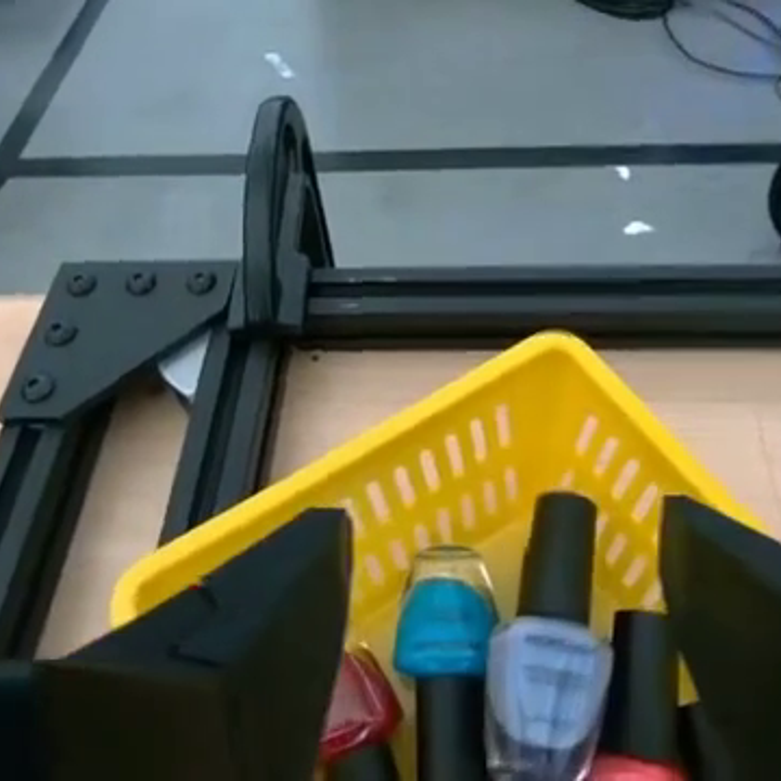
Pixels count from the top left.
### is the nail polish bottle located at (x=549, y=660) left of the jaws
No.

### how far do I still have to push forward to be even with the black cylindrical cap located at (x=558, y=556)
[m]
0.040 metres.

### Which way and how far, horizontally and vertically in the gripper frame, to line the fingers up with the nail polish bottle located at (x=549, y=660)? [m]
0.013 metres right, 0.045 metres down.

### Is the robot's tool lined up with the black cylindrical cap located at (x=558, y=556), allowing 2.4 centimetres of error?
No.

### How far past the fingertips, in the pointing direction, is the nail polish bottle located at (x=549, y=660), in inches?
0.8 inches.

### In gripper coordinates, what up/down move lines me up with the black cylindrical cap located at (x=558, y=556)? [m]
0.032 metres down.

